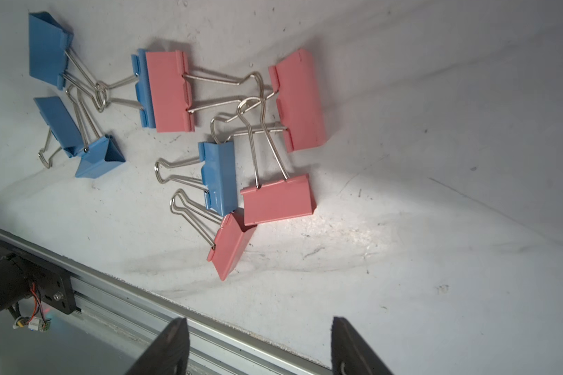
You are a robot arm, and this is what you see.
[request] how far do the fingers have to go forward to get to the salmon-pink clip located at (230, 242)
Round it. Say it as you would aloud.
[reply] three inches
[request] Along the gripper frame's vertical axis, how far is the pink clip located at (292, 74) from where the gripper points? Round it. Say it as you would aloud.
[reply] up three inches
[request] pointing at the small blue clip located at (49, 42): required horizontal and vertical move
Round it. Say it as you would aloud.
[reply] left seven inches, up four inches
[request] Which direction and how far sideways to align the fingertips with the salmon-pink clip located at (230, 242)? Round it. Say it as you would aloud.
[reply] left one inch
